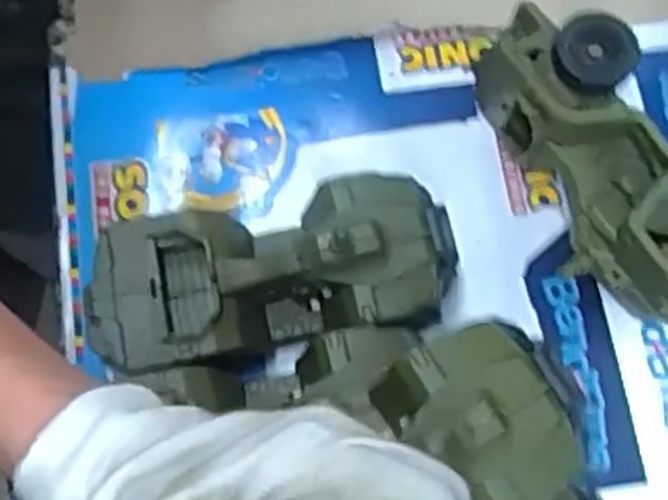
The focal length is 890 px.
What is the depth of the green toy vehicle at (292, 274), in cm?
47.6
